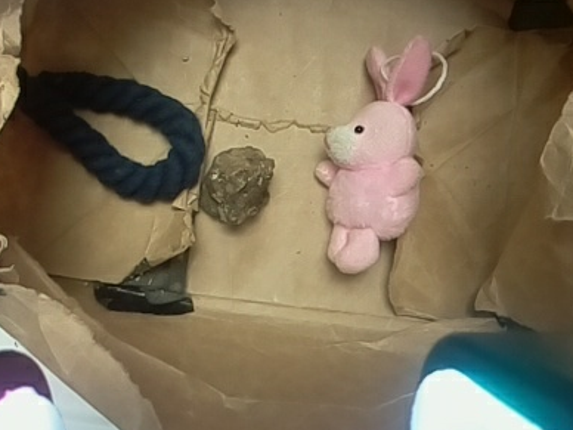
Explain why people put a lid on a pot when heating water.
A lid traps heat and steam, so the water boils faster and uses less energy.
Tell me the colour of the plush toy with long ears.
The plush toy is pink.
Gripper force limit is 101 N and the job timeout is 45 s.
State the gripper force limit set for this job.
The gripper force limit is 101 N.
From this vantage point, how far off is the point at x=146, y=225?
23.6 cm
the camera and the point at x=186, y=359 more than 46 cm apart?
no
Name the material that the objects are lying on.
Creased, torn brown paper
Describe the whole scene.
A pink plush bunny with a white loop by its ears lies on creased brown paper. To its left are a rough greyish-brown lump and a loop of thick dark blue rope. Parts of what look like gripper fingers show at the bottom corners, with bright glare on them.
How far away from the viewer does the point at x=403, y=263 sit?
24.8 cm
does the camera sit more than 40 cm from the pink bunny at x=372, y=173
no
